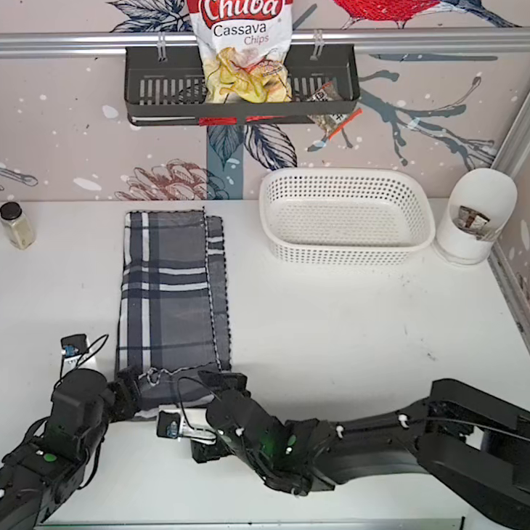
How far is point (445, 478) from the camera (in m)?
0.469
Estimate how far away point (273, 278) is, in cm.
111.5
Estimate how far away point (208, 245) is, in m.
1.154
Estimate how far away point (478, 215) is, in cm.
106.7
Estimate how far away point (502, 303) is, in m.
1.070
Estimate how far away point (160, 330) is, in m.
1.021
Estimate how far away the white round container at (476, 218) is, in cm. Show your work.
True span: about 20.4 cm
Endpoints: (464, 266), (488, 170)
Span in the image = sqrt((488 - 464)^2 + (266 - 170)^2) = 99 px
Focal length: about 530 px
Distance from the camera = focal length * true span / span in the image = 530 * 20.4 / 99 = 109.2 cm
